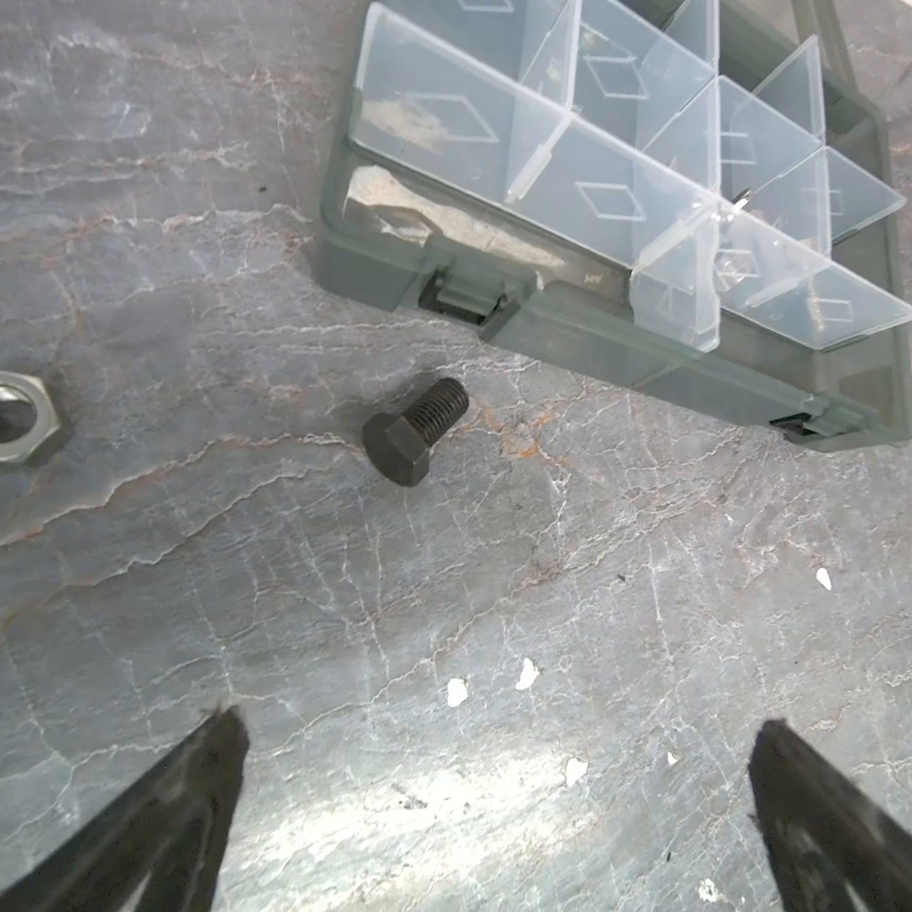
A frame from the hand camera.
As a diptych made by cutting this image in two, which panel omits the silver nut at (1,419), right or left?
Right
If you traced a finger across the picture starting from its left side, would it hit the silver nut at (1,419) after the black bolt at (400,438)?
No
